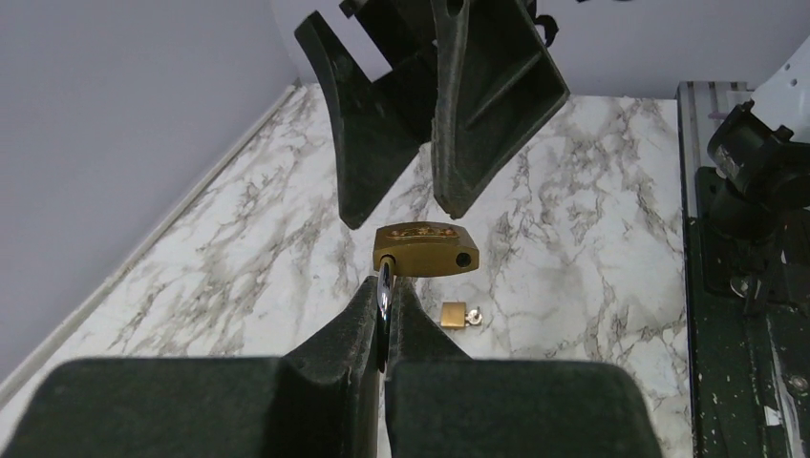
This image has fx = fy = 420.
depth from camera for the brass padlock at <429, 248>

0.141 m

